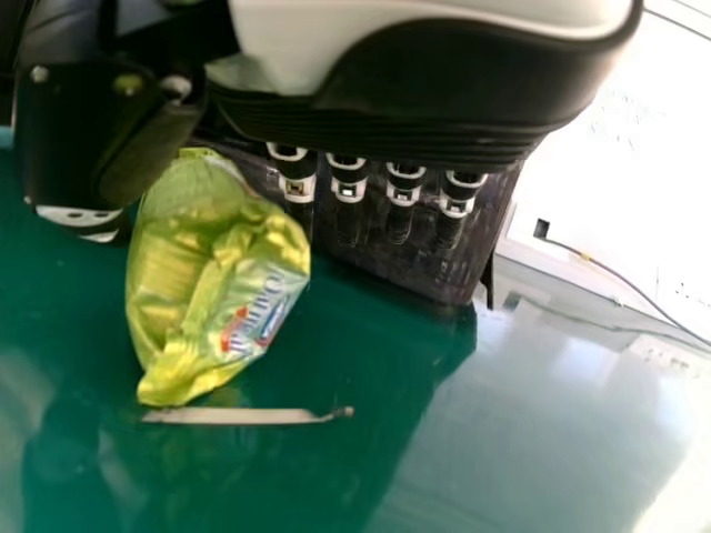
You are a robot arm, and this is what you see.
(1) If I'm looking through this camera, how far away is pixel (x=561, y=220)?
(A) 47.6 in
(B) 79.2 in
(C) 28.7 in
Solution: (C) 28.7 in
(2) If I'm looking through this camera, how far away is pixel (x=479, y=212)?
(A) 5.5 in
(B) 8.6 in
Solution: (B) 8.6 in
(3) If I'm looking through this camera, how far away is pixel (x=207, y=174)?
(A) 4.7 in
(B) 9.0 in
Solution: (A) 4.7 in
(4) If I'm looking through this camera, how far away is pixel (x=383, y=231)?
(A) 9.0 in
(B) 5.2 in
Solution: (A) 9.0 in
(5) If I'm looking through this camera, how far away is pixel (x=659, y=197)?
(A) 26.3 in
(B) 14.2 in
Solution: (A) 26.3 in
(6) If I'm looking through this camera, how far away is pixel (x=566, y=252)?
(A) 53.7 in
(B) 27.1 in
Solution: (B) 27.1 in
